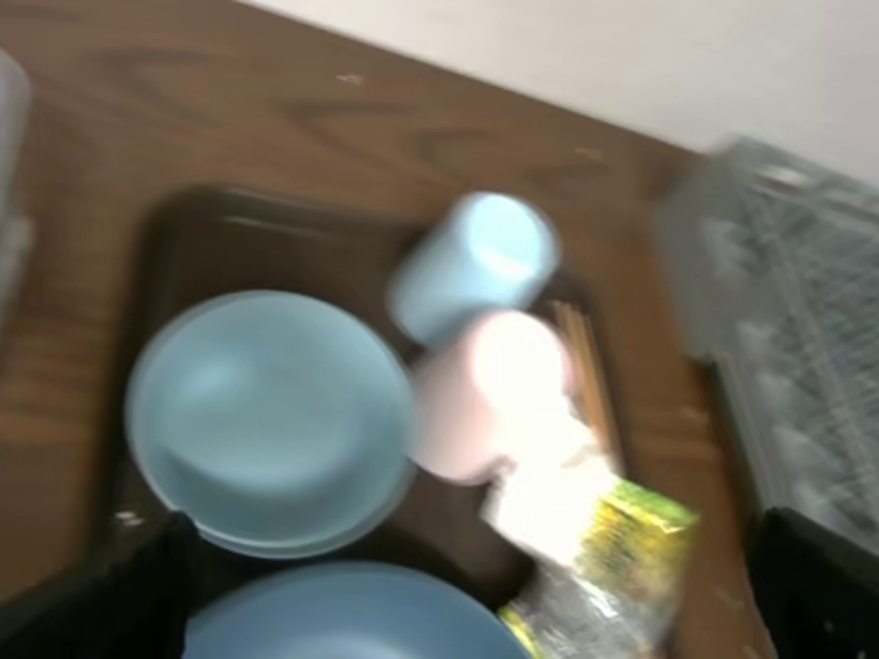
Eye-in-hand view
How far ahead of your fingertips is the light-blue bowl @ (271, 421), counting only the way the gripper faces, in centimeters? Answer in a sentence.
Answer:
Counting only the direction the gripper points, the light-blue bowl @ (271, 421) is ahead of the jaw tips by 17.5 centimeters.
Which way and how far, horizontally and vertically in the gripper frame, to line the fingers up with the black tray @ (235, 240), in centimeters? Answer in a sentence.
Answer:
Aligning the claw with the black tray @ (235, 240) in the tool frame takes 13.9 centimeters left and 3.1 centimeters down.
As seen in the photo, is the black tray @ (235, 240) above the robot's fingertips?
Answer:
Yes.
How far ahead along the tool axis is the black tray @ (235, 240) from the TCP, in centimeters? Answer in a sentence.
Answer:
To be level with the black tray, the gripper must still advance 25.9 centimeters.
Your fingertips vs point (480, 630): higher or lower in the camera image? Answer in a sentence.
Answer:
In the camera image, the fingertips appear higher than point (480, 630).
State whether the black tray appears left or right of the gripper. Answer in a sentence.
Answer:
For alignment with the black tray, the direction of travel is left.
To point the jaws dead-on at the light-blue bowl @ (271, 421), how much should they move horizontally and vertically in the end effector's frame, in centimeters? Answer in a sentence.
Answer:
Aligning the claw with the light-blue bowl @ (271, 421) in the tool frame takes 10.2 centimeters left and 9.9 centimeters down.
